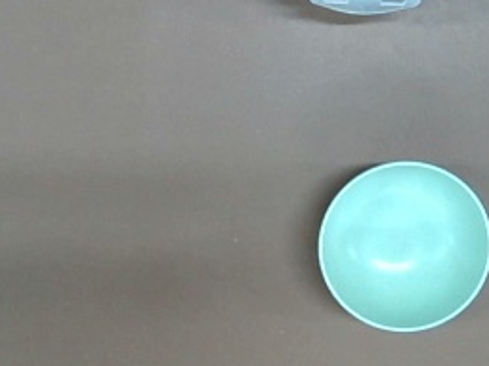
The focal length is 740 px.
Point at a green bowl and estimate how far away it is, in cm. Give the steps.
Position in the image: (405, 237)
Edge pixels: (405, 162), (405, 330)
Span in the image = 330 - 162 = 168 px
True span ≈ 13.4 cm
Depth = focal length * true span / span in the image = 740 * 13.4 / 168 = 59.0 cm
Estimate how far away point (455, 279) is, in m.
0.60
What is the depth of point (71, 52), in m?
0.61
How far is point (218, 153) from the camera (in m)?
0.62
